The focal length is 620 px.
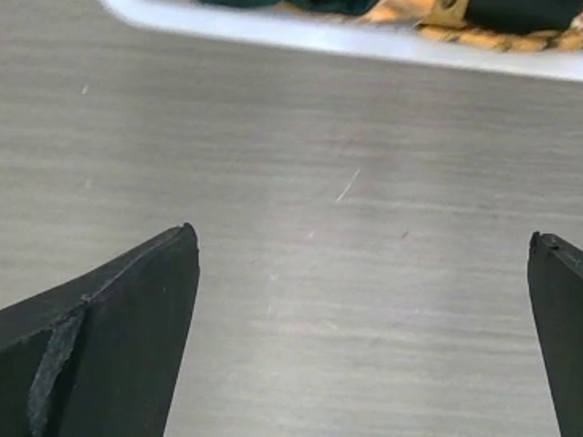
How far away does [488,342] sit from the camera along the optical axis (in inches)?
16.32

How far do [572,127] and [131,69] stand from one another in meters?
0.301

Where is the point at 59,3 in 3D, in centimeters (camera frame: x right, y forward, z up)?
(-15.8, 43.6, 14.7)

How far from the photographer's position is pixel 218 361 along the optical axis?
1.453 ft

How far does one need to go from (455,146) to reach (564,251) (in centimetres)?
29.4

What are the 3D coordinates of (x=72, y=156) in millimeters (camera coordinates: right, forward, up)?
(-149, 445, 43)

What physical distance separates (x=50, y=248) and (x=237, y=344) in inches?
5.70

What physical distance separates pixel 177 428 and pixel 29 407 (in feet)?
1.278

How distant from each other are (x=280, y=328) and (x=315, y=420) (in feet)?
0.222

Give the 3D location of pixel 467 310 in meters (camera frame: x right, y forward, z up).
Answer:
(0.119, 0.414, -0.062)

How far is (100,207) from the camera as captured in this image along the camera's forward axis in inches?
17.53

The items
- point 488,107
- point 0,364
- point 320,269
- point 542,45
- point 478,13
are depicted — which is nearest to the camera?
point 0,364

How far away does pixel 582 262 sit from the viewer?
114 millimetres

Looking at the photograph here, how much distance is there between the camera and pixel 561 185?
0.397 meters

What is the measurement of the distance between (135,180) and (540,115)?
27.8cm

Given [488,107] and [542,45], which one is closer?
[542,45]

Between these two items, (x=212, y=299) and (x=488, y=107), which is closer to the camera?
(x=488, y=107)

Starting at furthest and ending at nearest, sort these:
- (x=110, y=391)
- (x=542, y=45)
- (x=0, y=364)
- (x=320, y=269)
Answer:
(x=320, y=269) > (x=542, y=45) > (x=110, y=391) > (x=0, y=364)

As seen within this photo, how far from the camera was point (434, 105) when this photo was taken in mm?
405

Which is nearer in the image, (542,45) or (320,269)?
(542,45)

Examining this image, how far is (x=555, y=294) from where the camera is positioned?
124mm

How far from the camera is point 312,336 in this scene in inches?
17.00

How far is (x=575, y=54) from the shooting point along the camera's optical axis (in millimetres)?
292
